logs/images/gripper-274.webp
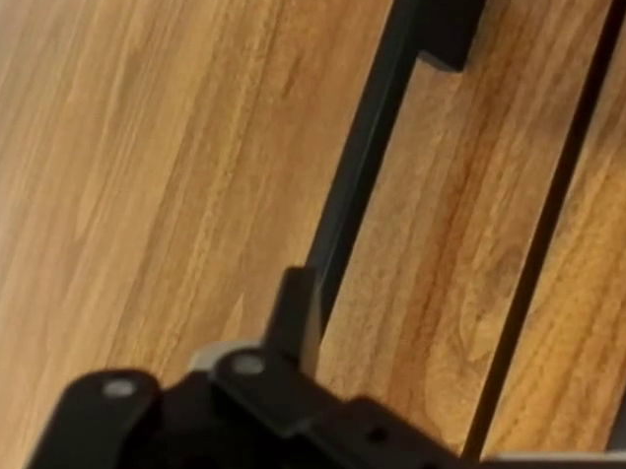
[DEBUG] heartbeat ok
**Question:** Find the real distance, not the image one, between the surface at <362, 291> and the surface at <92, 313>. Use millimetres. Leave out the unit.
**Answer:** 171

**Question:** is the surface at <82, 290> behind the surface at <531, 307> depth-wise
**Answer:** Yes

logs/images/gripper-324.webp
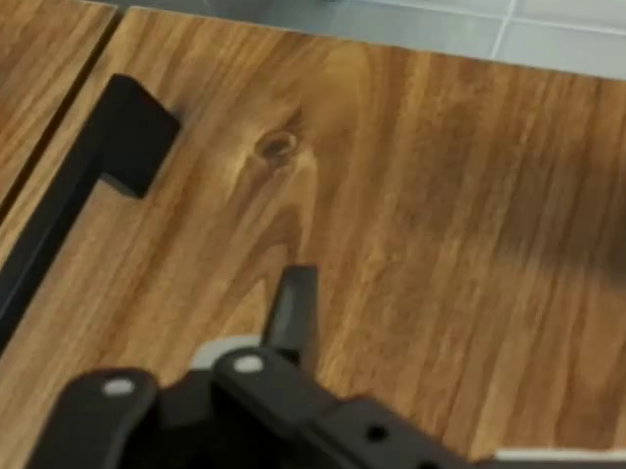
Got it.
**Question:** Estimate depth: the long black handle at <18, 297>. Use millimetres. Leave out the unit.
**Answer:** 236

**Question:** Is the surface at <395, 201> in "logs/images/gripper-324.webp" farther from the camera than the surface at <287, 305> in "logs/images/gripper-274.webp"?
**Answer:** Yes

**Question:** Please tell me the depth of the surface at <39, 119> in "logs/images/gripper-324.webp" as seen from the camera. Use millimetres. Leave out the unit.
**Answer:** 310

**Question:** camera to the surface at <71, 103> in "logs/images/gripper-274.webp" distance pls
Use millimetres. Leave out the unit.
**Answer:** 428

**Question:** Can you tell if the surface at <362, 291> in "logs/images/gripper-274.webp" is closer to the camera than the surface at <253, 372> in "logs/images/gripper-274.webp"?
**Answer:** No

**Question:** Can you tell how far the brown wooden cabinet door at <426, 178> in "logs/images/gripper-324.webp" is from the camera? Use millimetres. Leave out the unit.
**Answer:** 244

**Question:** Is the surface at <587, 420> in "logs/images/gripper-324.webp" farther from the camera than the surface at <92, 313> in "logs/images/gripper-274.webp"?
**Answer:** No

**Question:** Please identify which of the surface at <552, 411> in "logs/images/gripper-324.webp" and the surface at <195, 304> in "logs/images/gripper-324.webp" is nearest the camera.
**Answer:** surface at <552, 411> in "logs/images/gripper-324.webp"

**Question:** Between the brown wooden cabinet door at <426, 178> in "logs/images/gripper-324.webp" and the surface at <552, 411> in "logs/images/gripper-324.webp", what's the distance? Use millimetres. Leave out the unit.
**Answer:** 86

